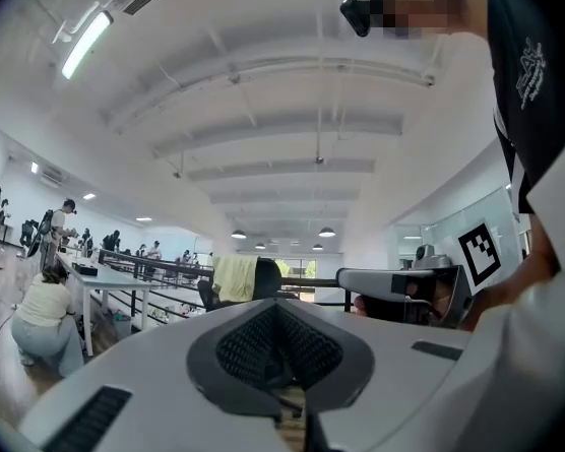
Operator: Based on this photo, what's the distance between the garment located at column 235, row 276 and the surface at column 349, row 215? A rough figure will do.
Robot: 6.5 m
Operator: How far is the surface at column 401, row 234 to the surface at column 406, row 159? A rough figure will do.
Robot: 2.7 m
